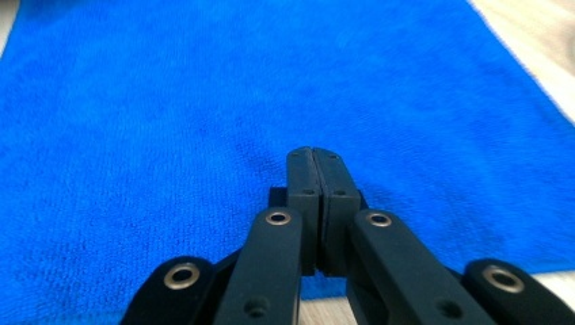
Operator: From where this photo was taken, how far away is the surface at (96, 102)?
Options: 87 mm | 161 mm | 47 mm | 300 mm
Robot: 161 mm
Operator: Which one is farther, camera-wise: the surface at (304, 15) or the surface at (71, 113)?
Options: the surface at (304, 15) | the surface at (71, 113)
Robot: the surface at (304, 15)
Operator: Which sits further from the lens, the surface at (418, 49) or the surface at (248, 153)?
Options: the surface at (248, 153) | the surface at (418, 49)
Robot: the surface at (418, 49)
